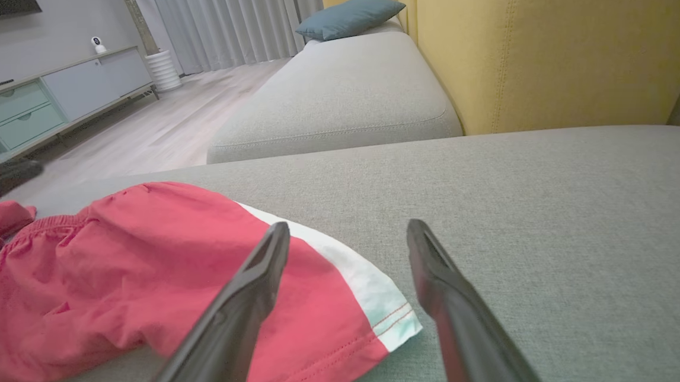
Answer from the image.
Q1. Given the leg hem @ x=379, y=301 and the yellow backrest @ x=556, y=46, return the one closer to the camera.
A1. The leg hem

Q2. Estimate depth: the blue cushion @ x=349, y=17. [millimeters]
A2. 1502mm

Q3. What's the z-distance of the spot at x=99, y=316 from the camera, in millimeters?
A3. 185mm

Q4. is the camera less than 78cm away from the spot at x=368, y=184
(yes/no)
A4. Yes

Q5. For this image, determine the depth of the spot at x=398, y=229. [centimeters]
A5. 24.5cm

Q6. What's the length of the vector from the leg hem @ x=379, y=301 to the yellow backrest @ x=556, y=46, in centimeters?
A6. 45.6cm

